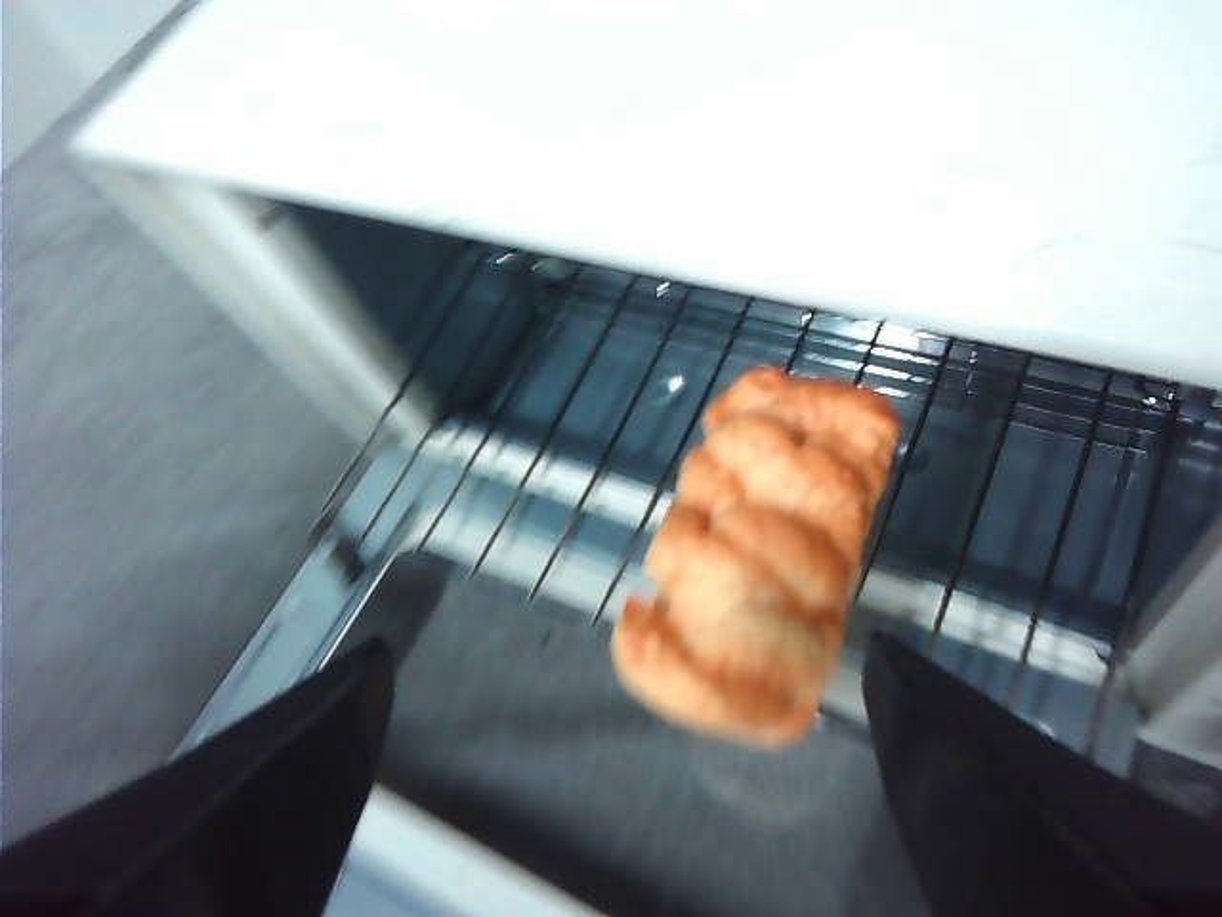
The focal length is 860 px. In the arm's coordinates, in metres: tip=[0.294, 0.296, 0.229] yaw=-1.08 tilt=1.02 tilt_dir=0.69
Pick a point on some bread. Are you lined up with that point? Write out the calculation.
Bread: pixel (764, 545)
Going straight down, the gripper lands at: (804, 893)
Offset right in the picture ≈ 0.011 m (measured parallel to the ground, though from here the point appears left of the landing spot)
Offset up in the picture ≈ 0.059 m
Picture right, in the arm's axes = (cos(yaw), sin(yaw)) = (cos(-1.08), sin(-1.08)) = (0.471, -0.882)
Picture up, in the arm's axes = (-sin(yaw), cos(yaw)) = (0.882, 0.471)
Move = offset right · picture right + offset up · picture up = 0.011 · (0.471, -0.882) + 0.059 · (0.882, 0.471) = (0.057, 0.018) m
New position = tip + move = (0.294, 0.296) + (0.057, 0.018) = (0.351, 0.314) m
Length of the move = √(0.057² + 0.018²) = 0.060 m
Lined up (within 0.02 m)? 0.060 ≥ 0.02, so no
